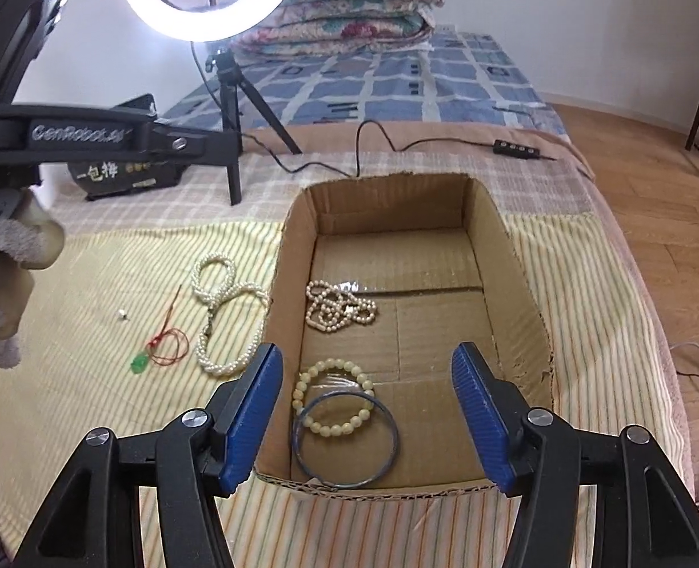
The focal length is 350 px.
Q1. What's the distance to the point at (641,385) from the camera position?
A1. Depth: 207 millimeters.

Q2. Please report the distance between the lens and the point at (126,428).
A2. It's roughly 244 millimeters from the lens.

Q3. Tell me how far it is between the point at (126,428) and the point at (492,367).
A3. That's roughly 308 millimeters.

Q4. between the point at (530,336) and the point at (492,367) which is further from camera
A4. The point at (492,367) is deeper.

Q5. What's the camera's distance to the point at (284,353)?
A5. Estimated at 245 millimeters.

